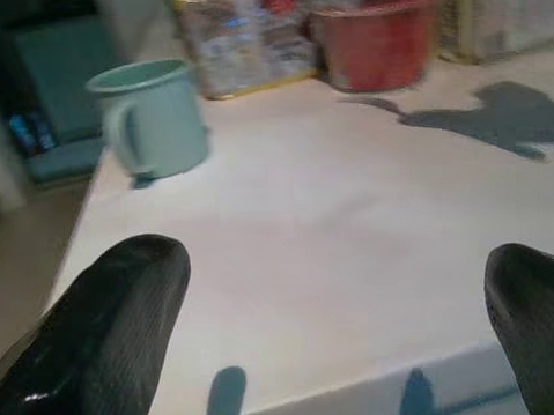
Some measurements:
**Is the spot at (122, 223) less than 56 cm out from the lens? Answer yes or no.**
yes

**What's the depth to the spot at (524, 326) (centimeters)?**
around 8.2 cm

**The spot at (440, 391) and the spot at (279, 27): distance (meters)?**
around 0.430 m

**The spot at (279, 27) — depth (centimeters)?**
around 51.8 cm

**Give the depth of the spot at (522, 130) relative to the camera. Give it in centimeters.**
around 34.2 cm

